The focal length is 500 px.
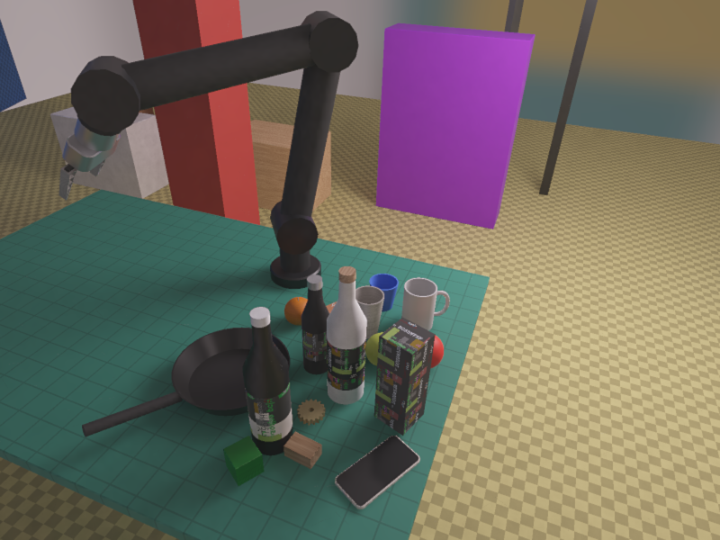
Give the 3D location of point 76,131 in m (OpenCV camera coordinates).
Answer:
(-0.540, -0.264, 0.954)

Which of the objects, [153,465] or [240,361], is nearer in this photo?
[153,465]

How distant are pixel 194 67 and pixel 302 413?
690 millimetres

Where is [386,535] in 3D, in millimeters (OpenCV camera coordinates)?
(42, 422, 796)

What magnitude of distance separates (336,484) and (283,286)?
0.603 m

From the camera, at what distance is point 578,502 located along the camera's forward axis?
61.05 inches

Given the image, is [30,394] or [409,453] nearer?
[409,453]

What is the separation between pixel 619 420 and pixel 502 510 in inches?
24.51

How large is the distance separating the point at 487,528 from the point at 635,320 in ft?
4.400

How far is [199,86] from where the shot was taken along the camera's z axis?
95.3cm

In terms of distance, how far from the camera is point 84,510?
4.877 feet

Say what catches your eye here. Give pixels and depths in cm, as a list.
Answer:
- pan [201,379]: 105.7 cm
- cup [370,310]: 112.5 cm
- bottle [314,328]: 101.1 cm
- gear [310,411]: 99.8 cm

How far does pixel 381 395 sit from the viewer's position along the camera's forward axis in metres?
0.947

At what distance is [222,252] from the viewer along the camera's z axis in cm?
148.9

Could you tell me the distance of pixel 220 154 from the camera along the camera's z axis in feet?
6.859

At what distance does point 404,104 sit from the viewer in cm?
282.4

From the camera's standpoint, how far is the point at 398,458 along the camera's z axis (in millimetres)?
904

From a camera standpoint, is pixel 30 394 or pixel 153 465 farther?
pixel 30 394
